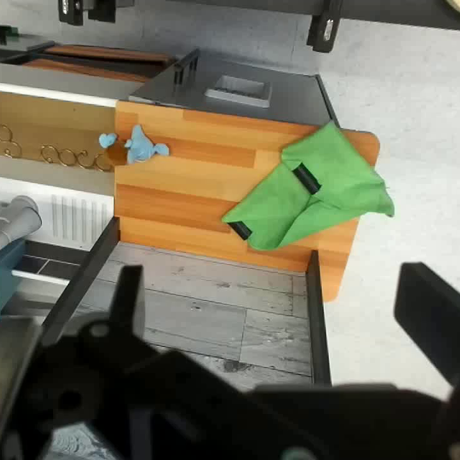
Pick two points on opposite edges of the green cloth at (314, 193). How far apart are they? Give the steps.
Real span ≈ 19.9 cm
Opposite edges: (251, 229), (369, 164)
Span in pixels = sqrt((369 - 251)^2 + (229 - 164)^2) = 135 px
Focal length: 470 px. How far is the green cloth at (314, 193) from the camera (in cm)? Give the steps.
Distance = focal length * real span / span in pixels = 470 * 19.9 / 135 = 69.3 cm
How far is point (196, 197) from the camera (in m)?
0.767
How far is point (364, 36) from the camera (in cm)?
112.8
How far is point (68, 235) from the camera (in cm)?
84.9
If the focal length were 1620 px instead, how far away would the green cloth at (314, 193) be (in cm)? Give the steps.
Distance = focal length * real span / span in pixels = 1620 * 19.9 / 135 = 238.8 cm
